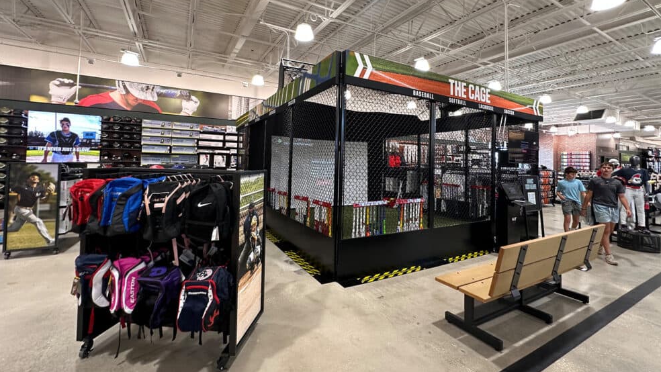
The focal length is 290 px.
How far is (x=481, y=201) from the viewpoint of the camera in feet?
18.1

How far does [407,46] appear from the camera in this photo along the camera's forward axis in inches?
340

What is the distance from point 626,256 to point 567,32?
18.5 feet

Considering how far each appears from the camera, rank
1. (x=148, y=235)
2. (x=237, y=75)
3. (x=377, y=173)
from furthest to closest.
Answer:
(x=237, y=75) > (x=377, y=173) > (x=148, y=235)

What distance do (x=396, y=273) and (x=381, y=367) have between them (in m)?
1.85

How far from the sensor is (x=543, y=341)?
235 centimetres

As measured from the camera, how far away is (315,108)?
16.2ft

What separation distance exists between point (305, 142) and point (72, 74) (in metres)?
8.53

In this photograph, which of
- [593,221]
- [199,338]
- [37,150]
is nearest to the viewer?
[199,338]

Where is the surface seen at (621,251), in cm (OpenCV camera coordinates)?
(504, 113, 500)

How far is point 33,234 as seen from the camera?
424cm

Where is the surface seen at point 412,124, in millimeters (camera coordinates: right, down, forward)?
(1940, -1461, 6877)

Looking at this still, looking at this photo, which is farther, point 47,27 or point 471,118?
point 47,27

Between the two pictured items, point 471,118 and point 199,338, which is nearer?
point 199,338

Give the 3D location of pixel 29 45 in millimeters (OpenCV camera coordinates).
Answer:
(-8788, -4090, 8502)

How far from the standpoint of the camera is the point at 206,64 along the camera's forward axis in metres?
10.7

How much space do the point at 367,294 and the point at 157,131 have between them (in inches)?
368

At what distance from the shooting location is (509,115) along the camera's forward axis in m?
5.12

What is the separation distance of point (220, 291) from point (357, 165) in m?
5.01

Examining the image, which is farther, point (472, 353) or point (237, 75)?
point (237, 75)

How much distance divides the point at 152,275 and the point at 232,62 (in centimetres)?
1019

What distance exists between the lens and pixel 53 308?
2.74 meters

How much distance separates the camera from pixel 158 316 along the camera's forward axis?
187cm
